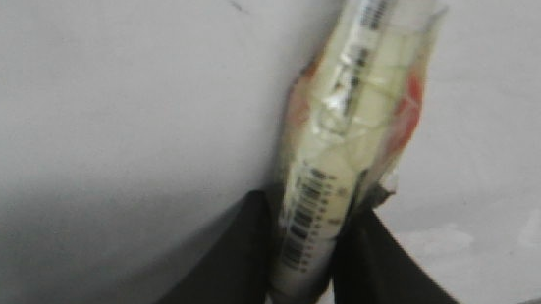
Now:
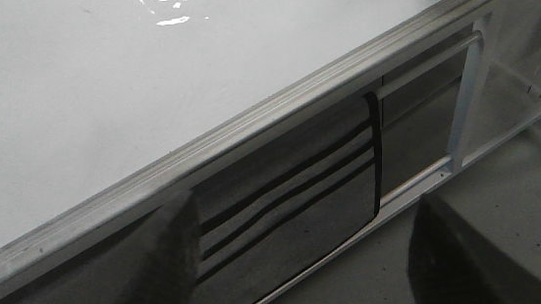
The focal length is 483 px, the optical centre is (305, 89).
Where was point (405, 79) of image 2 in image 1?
out of view
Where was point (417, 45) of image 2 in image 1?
out of view
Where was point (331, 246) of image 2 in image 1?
out of view
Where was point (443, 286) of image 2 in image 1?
on the gripper
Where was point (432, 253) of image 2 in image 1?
on the gripper
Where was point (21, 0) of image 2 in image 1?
out of view
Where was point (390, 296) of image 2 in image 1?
out of view
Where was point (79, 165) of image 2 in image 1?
out of view
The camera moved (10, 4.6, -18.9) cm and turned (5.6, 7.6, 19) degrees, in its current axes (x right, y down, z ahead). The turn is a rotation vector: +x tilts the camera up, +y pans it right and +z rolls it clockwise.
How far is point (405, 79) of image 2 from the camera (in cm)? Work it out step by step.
In image 1: out of view, so can't triangulate
Estimated depth: about 48.8 cm
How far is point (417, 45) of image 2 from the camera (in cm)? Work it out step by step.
In image 1: out of view, so can't triangulate
Estimated depth: about 38.6 cm
